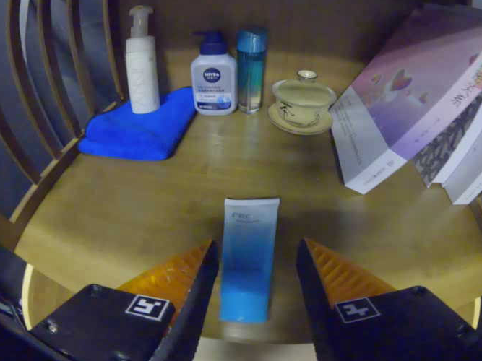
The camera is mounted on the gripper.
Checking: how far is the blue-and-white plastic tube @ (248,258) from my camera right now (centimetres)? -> 14.4 cm
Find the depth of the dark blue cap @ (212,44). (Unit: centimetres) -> 25.3 cm
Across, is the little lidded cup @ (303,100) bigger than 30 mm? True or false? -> true
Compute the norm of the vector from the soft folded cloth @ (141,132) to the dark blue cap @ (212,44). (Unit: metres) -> 0.150 m
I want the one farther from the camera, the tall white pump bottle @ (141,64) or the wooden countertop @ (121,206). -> the tall white pump bottle
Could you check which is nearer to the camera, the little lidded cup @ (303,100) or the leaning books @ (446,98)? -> the leaning books
